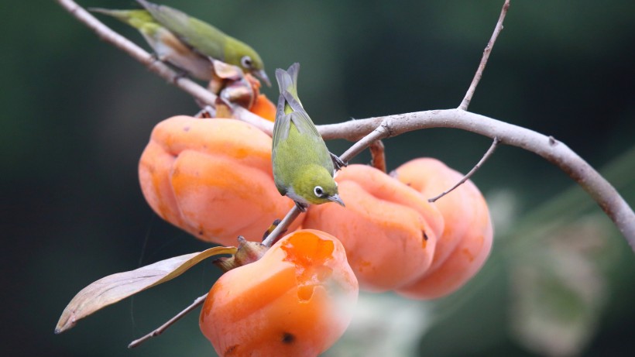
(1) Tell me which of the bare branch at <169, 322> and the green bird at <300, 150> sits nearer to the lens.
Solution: The bare branch
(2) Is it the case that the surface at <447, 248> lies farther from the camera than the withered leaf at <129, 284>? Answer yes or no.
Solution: Yes
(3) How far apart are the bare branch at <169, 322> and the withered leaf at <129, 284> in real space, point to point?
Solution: 27 mm
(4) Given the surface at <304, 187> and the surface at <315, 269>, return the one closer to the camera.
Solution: The surface at <315, 269>
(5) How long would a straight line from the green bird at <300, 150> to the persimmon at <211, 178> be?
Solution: 102 mm
